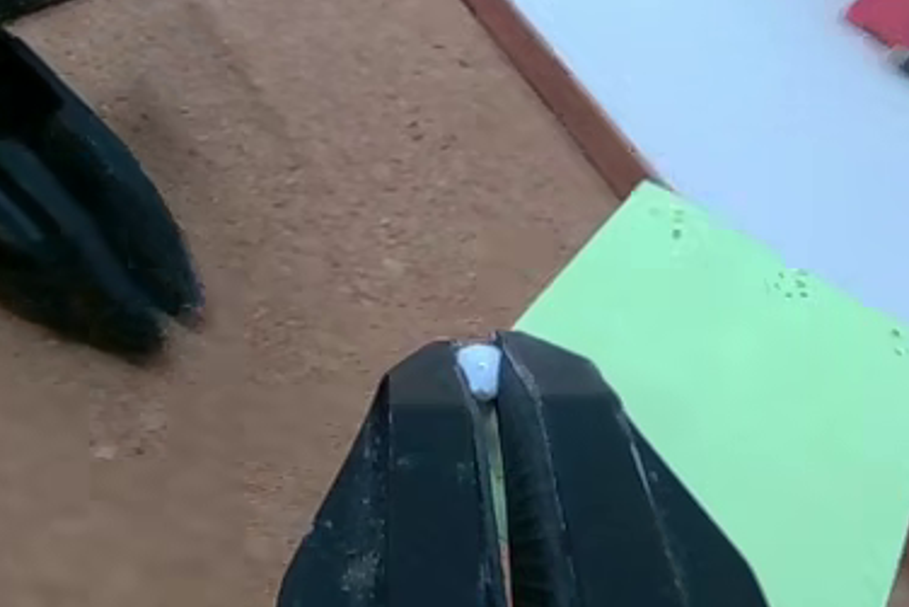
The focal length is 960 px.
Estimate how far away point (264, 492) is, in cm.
18.7
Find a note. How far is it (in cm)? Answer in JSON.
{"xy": [789, 402], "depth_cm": 14.4}
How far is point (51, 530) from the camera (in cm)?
17.1
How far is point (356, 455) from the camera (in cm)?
7.7
